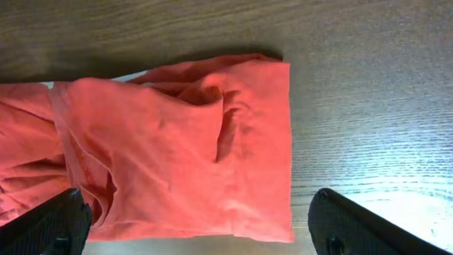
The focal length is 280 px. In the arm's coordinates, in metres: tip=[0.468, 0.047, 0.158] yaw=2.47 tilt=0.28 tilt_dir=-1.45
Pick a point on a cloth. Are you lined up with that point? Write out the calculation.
Cloth: pixel (168, 141)
Where the gripper would land: (232, 143)
Error right in the image ~ -0.053 m
Error up in the image ~ 0.000 m
Image right, in the arm's axes = (cos(yaw), sin(yaw)) = (cos(2.47), sin(2.47)) = (-0.783, 0.622)
Image up, in the arm's axes = (-sin(yaw), cos(yaw)) = (-0.622, -0.783)
Move = error right * image right + error up * image up = -0.053 * (-0.783, 0.622) + 0.000 * (-0.622, -0.783) = (0.041, -0.033) m
New position = tip + move = (0.468, 0.047) + (0.041, -0.033) = (0.509, 0.014) m
Distance to move = sqrt(0.041**2 + (-0.033)**2) = 0.053 m
Lined up (within 0.02 m)? 0.053 >= 0.02, so no
